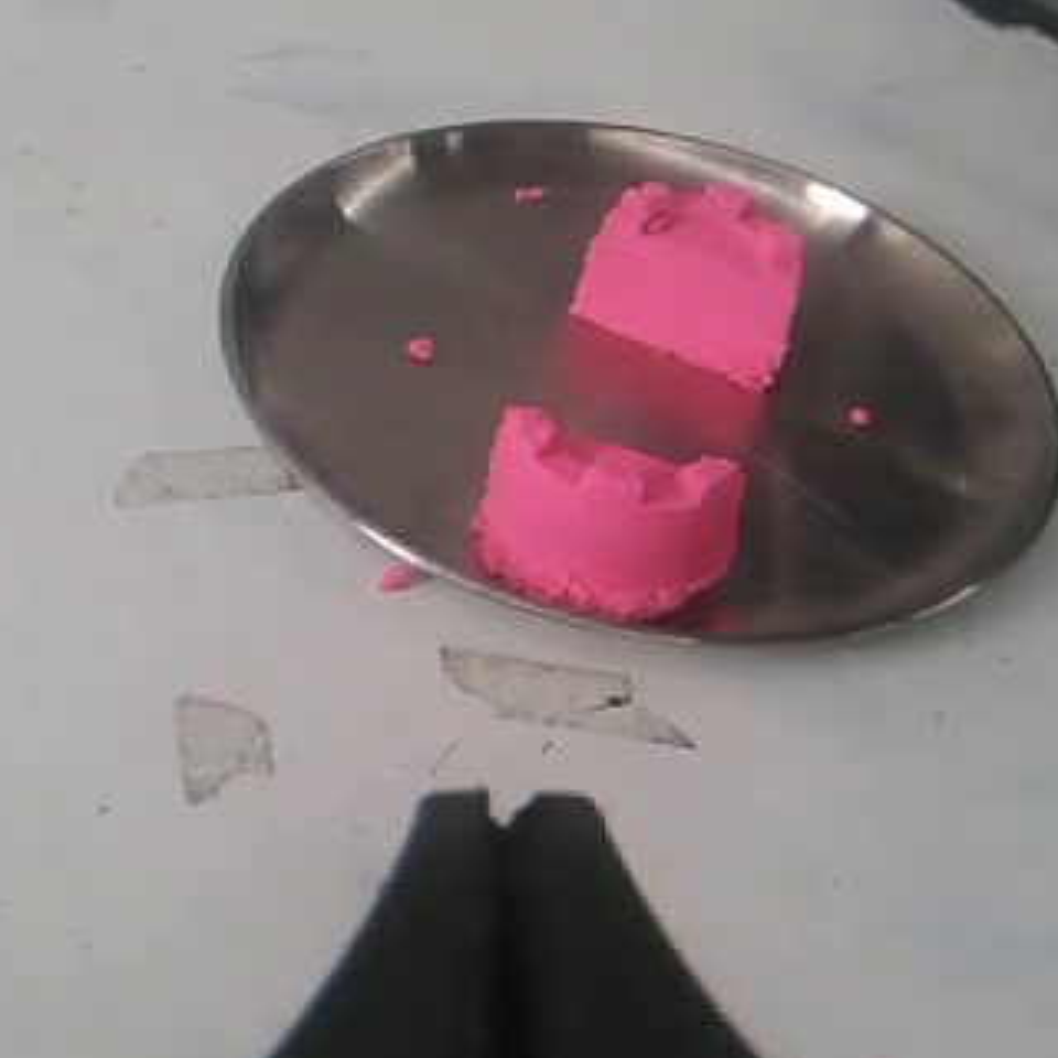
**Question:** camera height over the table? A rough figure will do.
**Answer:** 30 centimeters

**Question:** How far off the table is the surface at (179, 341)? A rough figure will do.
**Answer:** 0 centimeters

